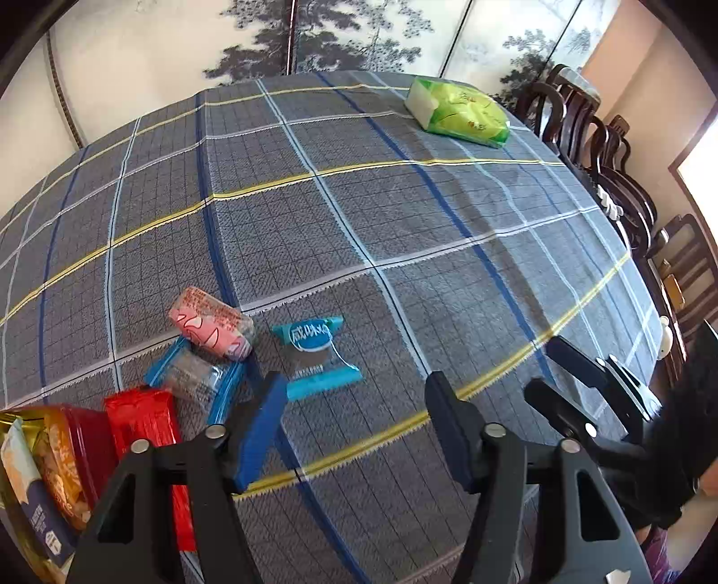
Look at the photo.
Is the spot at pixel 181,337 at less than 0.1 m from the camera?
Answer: no
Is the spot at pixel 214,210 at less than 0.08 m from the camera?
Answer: no
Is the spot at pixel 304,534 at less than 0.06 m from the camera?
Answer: no
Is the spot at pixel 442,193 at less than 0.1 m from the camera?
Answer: no
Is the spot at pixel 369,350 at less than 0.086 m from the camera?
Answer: no
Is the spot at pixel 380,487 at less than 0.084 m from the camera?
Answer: no
